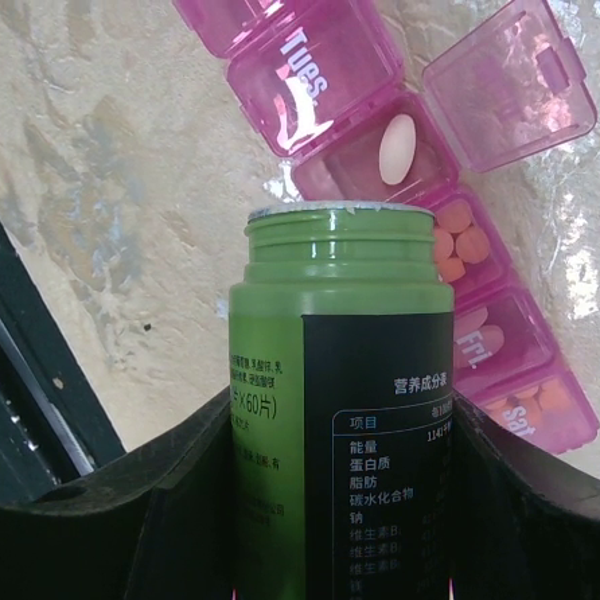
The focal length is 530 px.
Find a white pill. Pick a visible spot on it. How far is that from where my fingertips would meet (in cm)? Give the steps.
Where the fingertips would meet: at (343, 394), depth ≈ 14.9 cm
White pill: at (398, 147), depth ≈ 14.3 cm
Forward = object depth - fingertip depth = 14.3 - 14.9 = -0.6 cm
Right of the fingertips ≈ 1.5 cm
Down from the fingertips ≈ -6.7 cm
Straight-line distance = √(forward² + right² + down²) = √((-0.6)² + 1.5² + (-6.7)²) = 6.9 cm
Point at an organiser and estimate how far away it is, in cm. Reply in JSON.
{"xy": [312, 74], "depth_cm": 12.8}
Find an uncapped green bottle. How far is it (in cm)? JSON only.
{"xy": [338, 445], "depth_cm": 9.5}
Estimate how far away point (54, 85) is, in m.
0.165
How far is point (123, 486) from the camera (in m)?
0.077
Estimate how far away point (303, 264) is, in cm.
9.8
